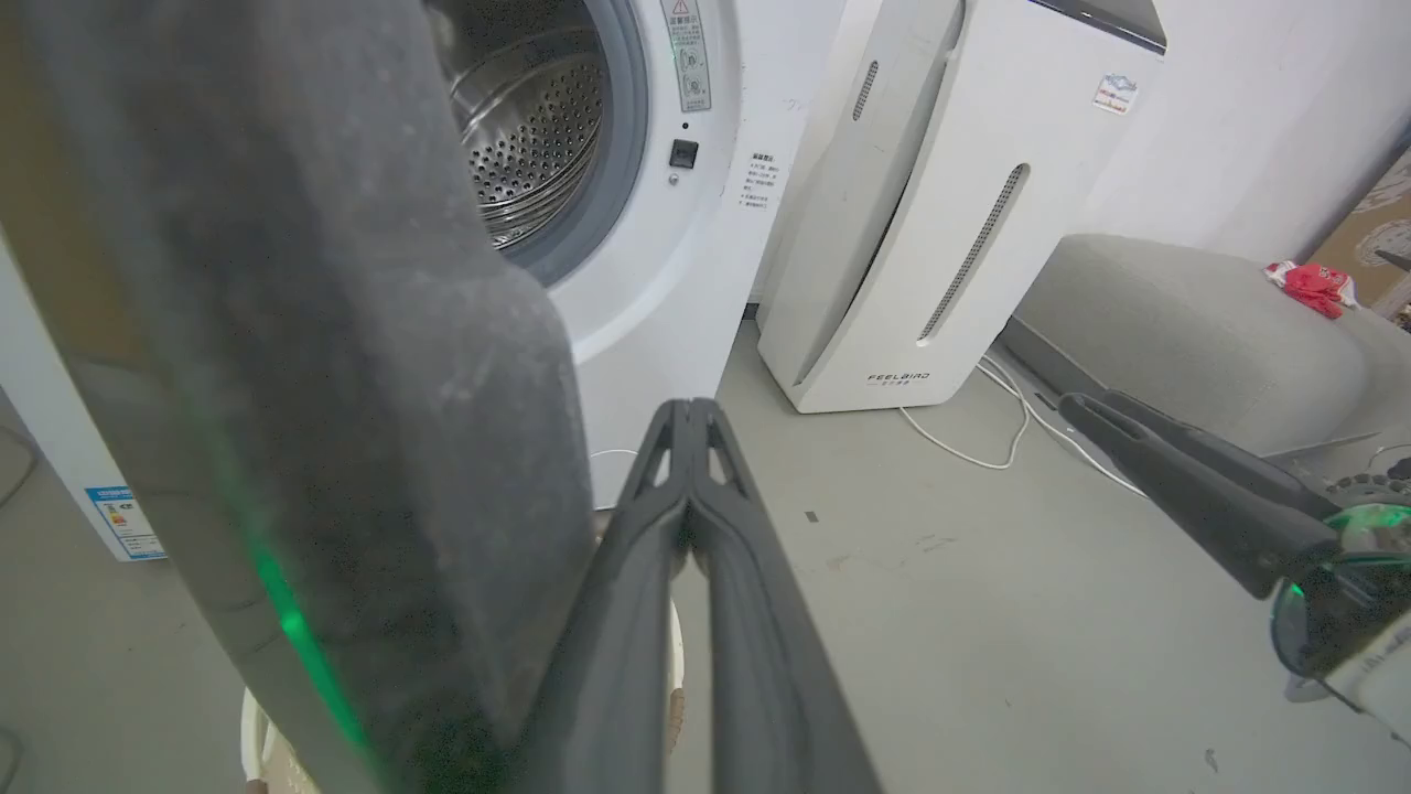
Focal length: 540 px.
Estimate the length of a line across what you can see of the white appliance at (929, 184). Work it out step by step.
Physical span ≈ 40.9 cm
Endpoints: (831, 138), (1055, 244)
Span in pixels = √((1055 - 831)² + (244 - 138)²) = 248 px
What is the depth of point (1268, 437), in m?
1.012
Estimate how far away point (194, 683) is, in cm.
47.3
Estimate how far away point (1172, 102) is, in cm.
106.2
